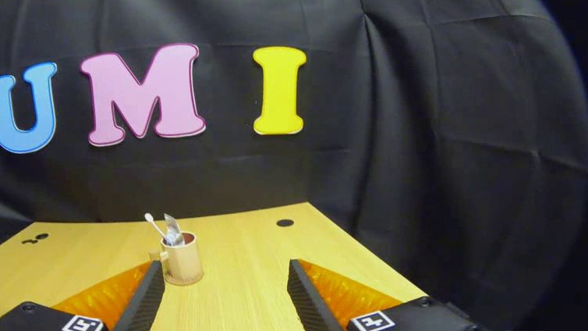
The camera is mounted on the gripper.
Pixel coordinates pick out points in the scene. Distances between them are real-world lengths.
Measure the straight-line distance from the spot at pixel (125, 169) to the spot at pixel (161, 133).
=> It's about 17.1 centimetres.
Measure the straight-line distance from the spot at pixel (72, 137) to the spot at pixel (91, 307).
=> It's about 73.2 centimetres.
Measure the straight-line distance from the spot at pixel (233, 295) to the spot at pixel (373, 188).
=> It's about 62.0 centimetres.
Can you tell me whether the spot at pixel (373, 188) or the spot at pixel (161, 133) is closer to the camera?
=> The spot at pixel (161, 133) is nearer.
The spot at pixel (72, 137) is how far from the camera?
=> I'd estimate 51.6 centimetres.
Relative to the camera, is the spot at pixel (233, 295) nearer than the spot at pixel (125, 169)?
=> yep
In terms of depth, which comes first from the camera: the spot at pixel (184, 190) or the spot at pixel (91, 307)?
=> That's the spot at pixel (91, 307).
